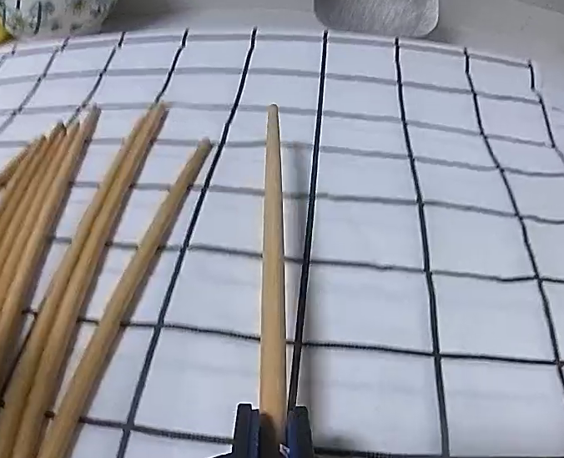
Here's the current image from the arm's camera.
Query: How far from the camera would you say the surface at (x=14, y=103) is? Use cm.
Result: From the lens, the surface at (x=14, y=103) is about 29.6 cm away.
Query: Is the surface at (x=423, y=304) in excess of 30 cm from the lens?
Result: no
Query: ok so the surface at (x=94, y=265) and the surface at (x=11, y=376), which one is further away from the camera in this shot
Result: From the camera's viewpoint, the farther of the surface at (x=94, y=265) and the surface at (x=11, y=376) is the surface at (x=94, y=265).
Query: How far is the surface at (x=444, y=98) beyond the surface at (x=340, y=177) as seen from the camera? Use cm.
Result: The depth of the surface at (x=444, y=98) minus the depth of the surface at (x=340, y=177) comes out to 5.9 cm.
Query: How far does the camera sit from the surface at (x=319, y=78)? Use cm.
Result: The surface at (x=319, y=78) lies at roughly 29.9 cm from the camera.
